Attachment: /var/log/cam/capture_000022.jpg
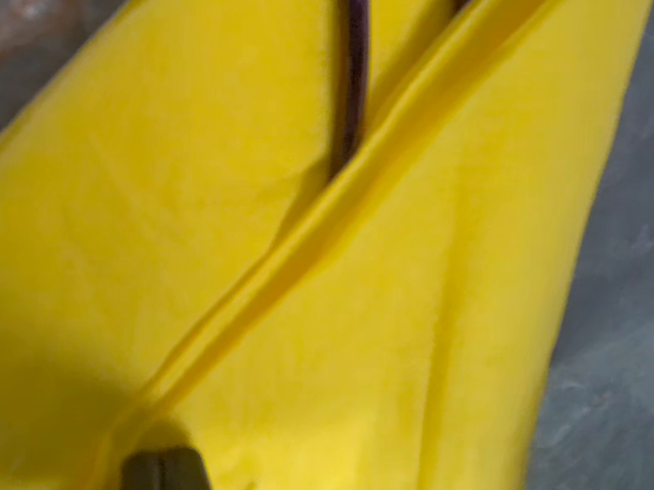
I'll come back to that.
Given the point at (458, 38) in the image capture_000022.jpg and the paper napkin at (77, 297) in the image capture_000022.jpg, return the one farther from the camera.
point at (458, 38) in the image capture_000022.jpg
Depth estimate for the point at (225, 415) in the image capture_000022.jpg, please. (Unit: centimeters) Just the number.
9.7
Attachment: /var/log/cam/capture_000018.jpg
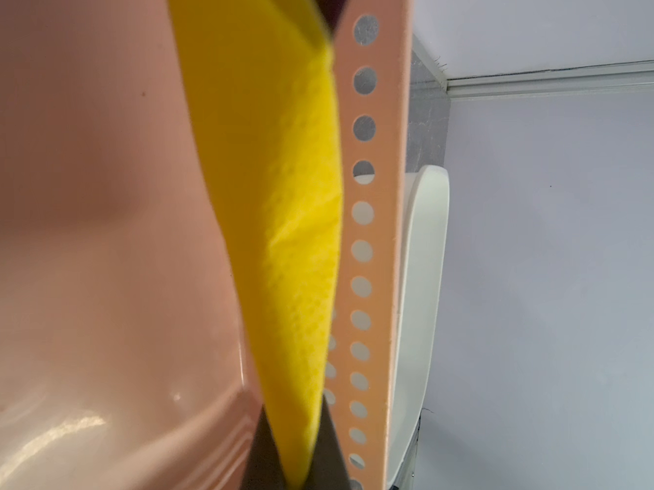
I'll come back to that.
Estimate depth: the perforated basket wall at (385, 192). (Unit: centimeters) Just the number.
11.8
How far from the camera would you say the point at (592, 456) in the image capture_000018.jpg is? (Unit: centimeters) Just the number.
74.8
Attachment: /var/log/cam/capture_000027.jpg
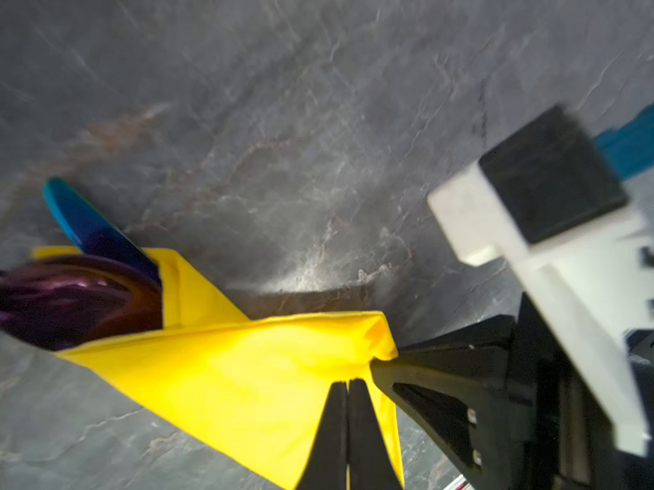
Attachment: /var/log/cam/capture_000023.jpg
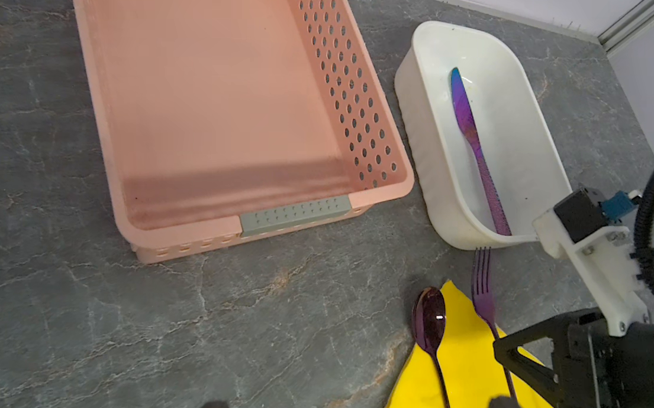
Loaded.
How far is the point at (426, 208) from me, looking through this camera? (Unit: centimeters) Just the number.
41.0
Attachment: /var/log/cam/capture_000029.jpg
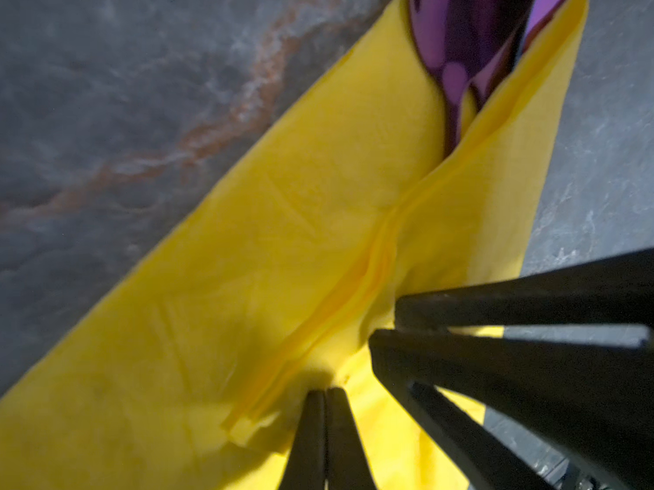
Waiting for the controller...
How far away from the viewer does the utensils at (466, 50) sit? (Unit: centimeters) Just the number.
8.1
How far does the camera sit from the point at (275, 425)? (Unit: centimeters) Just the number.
8.5
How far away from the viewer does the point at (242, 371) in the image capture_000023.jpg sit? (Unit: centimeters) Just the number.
30.0
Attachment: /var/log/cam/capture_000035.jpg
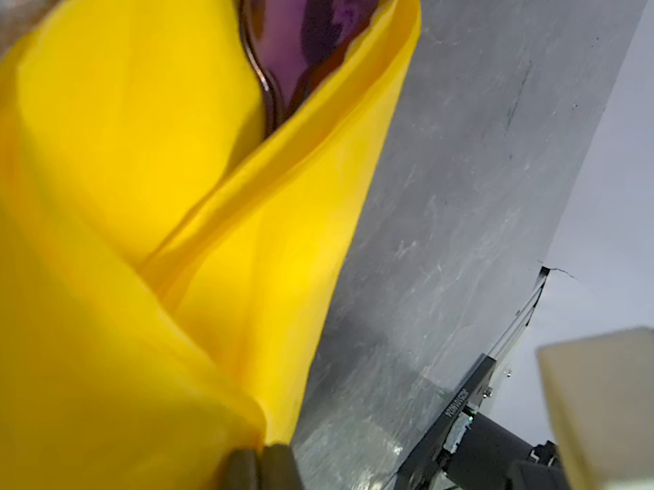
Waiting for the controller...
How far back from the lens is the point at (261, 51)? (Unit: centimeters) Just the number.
8.2
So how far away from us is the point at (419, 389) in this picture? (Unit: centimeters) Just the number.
32.6
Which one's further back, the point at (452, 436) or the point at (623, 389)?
point at (452, 436)
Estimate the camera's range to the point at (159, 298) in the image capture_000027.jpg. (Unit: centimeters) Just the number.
11.2
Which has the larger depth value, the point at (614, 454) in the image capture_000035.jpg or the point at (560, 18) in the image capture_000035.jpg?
point at (560, 18) in the image capture_000035.jpg
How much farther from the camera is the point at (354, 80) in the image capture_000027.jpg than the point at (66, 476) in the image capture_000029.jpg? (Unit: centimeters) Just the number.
6.6
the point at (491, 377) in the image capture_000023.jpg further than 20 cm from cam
yes
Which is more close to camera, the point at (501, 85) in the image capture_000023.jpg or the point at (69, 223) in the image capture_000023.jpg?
point at (69, 223) in the image capture_000023.jpg
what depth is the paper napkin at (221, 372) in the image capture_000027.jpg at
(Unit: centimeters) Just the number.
12.5
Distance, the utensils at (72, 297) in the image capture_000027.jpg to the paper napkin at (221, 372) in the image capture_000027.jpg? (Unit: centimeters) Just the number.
6.0
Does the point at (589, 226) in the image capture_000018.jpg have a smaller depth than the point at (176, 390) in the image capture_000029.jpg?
no
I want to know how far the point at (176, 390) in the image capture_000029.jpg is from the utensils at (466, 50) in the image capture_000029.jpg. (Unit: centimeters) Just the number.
11.2
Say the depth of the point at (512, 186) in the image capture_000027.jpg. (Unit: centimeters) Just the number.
7.8
